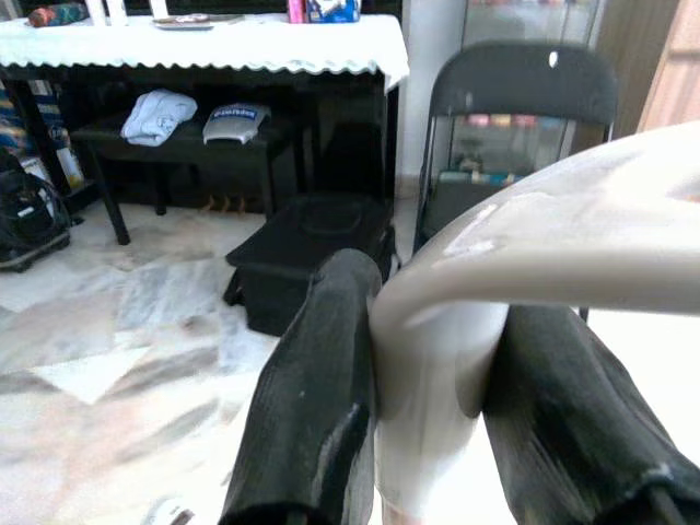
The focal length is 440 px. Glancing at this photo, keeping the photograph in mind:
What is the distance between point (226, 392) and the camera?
1.036 m

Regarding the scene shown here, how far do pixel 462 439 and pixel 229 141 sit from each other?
1261mm

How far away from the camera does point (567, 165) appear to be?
2.53 inches

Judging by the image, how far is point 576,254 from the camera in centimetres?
5.9

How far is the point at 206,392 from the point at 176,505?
10.85 inches

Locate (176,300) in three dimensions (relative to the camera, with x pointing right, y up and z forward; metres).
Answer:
(-0.524, -0.141, 1.328)

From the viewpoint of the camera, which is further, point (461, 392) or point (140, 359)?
point (140, 359)

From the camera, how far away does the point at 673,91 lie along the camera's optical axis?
3.732 ft

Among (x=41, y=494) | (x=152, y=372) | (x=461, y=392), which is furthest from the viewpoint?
(x=152, y=372)

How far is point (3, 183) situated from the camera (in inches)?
53.32

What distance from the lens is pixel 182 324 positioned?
123.8 centimetres

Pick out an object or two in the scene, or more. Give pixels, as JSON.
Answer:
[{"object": "dustpan handle", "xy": [525, 253]}]

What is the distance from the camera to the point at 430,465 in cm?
8.6

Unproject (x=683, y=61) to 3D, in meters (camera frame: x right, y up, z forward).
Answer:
(0.831, 0.478, 1.103)

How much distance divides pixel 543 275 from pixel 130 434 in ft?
3.569

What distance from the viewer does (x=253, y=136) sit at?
1.263 metres

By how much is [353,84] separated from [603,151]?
1.191 m

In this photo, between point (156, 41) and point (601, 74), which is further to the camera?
point (156, 41)
